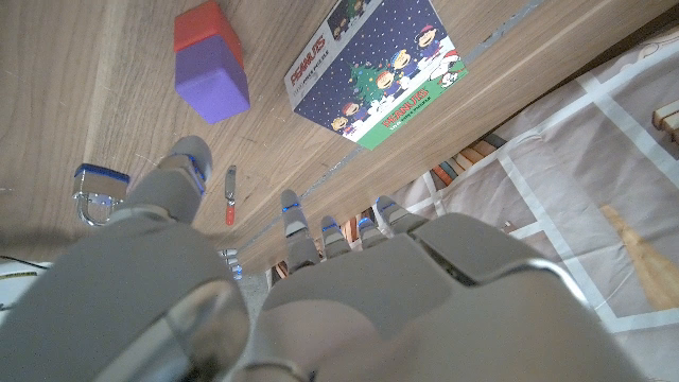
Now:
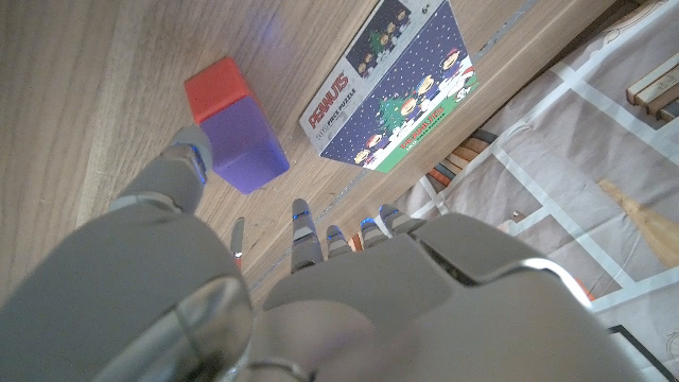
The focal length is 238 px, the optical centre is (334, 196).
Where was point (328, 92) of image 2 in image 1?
[309, 53]
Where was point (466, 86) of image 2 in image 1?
[452, 71]
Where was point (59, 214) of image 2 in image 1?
[75, 119]
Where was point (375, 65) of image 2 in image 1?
[346, 29]
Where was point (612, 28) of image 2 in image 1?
[651, 41]
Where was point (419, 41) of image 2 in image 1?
[385, 10]
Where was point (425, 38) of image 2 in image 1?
[392, 7]
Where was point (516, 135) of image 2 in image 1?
[525, 143]
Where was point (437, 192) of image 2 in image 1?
[437, 190]
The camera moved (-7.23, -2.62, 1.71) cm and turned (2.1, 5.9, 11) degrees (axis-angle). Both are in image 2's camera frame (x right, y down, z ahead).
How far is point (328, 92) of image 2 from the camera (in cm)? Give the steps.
Match in image 1: (309, 53)
Lens distortion: small, but non-square pixels can throw off triangulation
Estimated depth: about 23.5 cm
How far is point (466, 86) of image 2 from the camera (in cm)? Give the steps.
Match in image 1: (452, 71)
Lens distortion: small, but non-square pixels can throw off triangulation
Estimated depth: about 27.3 cm
